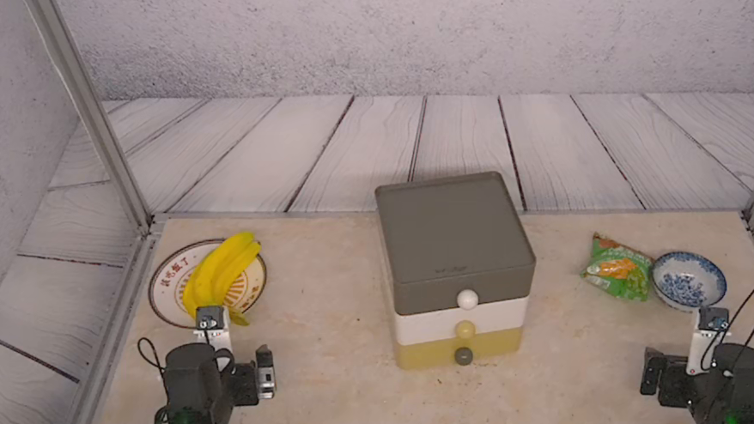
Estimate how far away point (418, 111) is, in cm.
110.5
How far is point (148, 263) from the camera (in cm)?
119.6
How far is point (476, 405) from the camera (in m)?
0.985
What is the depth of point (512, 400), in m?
0.989
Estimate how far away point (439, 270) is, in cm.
88.2
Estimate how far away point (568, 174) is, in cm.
120.7
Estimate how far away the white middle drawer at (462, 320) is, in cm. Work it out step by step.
Edge pixels: (394, 329), (531, 312)
Real span ≈ 20.1 cm
Span in pixels = √((531 − 394)² + (329 − 312)²) = 138 px
Focal length ≈ 650 px
Depth = focal length × real span ÷ span in pixels = 650 × 20.1 ÷ 138 = 94.7 cm
